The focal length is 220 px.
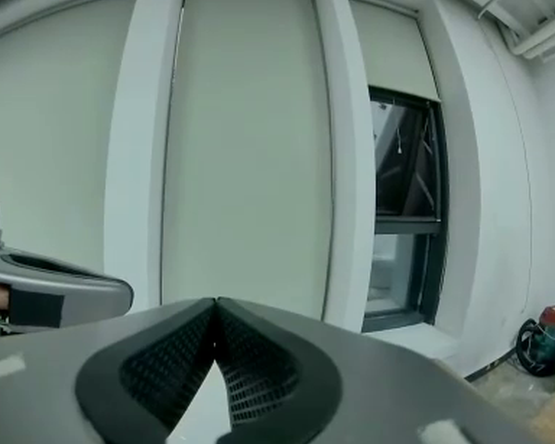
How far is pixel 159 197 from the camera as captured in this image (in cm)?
87.9

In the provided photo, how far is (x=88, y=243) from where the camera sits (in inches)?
32.50

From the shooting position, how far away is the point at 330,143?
3.464 feet

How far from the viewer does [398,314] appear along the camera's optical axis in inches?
57.79

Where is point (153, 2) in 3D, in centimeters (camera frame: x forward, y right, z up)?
(66.3, -55.9, 112.8)

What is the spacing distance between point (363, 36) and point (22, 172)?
2247 millimetres

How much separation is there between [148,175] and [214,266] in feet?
1.688

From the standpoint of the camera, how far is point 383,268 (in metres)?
1.539

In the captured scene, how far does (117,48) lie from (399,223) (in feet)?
6.302

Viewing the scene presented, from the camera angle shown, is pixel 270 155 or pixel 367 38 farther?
pixel 367 38

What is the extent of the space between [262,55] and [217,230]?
936mm

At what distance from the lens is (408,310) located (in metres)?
1.530

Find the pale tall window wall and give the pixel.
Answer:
(243,138)

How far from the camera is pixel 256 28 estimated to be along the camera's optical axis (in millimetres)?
941

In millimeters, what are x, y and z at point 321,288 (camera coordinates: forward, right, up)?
(1096, 222, -327)

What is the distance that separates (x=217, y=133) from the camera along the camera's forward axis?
94.8 centimetres

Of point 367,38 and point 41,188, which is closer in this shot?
point 41,188
